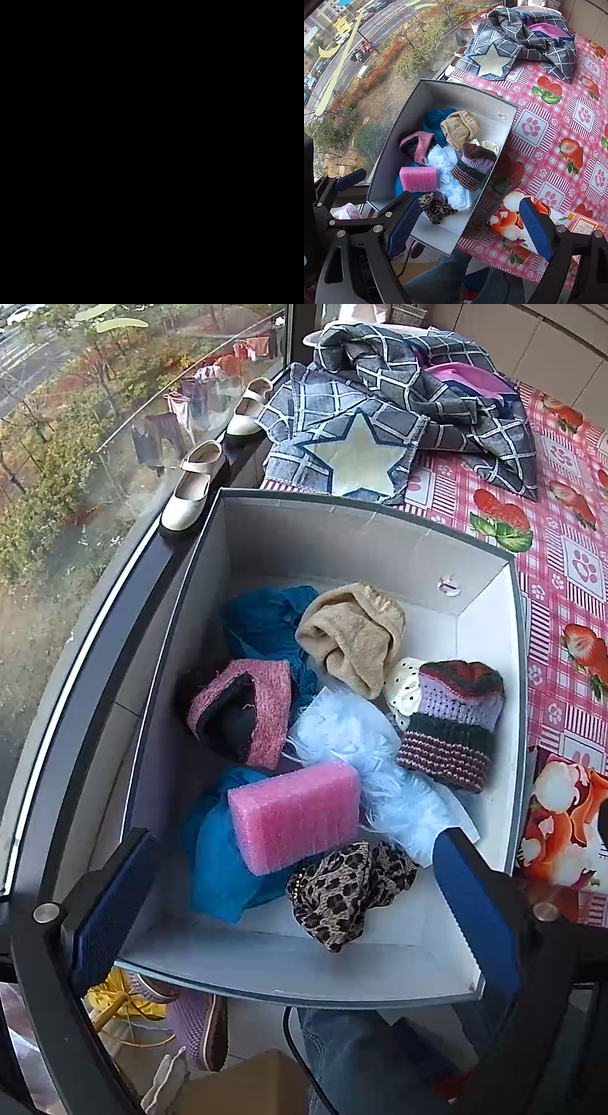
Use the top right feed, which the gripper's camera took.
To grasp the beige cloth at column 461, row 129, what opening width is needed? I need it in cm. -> 7.2 cm
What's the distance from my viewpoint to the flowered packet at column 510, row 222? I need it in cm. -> 22.5 cm
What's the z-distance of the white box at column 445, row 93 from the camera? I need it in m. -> 0.295 m
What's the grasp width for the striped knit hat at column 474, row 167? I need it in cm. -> 5.0 cm
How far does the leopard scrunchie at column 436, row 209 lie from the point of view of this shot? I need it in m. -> 0.260 m
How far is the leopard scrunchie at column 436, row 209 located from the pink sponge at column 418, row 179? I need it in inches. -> 2.7 in
